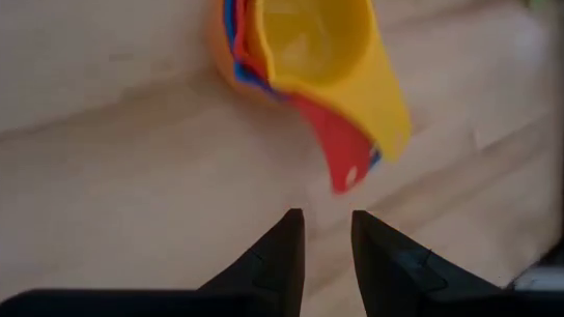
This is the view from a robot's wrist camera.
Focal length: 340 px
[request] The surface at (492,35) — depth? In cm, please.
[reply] About 30.5 cm.
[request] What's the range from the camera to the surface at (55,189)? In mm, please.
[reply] About 186 mm.
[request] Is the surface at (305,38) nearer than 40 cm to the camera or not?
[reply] Yep.
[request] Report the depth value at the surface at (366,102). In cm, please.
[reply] About 18.3 cm.
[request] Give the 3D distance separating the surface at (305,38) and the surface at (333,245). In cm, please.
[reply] About 16.4 cm.
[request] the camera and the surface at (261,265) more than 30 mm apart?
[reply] Yep.
